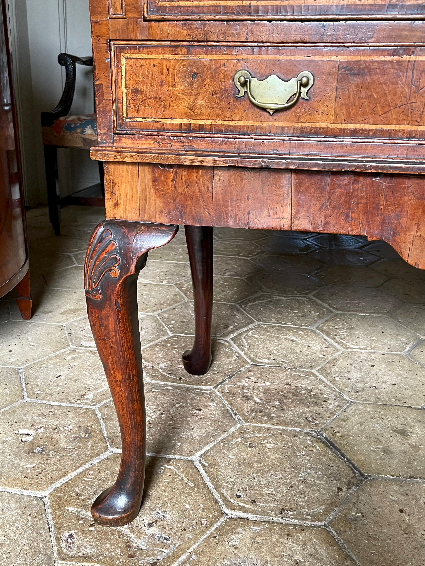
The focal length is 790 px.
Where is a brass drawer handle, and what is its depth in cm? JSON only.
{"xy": [273, 90], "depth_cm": 93.8}
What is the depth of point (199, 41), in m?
0.938
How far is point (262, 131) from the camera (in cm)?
94.8
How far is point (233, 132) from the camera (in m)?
0.952
